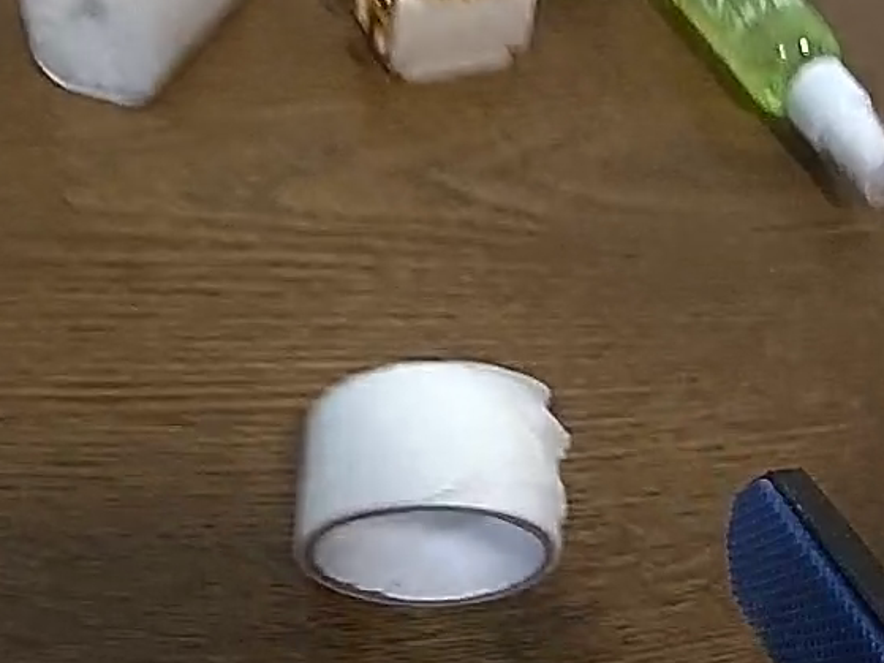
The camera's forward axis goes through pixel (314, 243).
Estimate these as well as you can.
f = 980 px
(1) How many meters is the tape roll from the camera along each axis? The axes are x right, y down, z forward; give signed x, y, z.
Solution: [0.017, 0.046, 0.139]
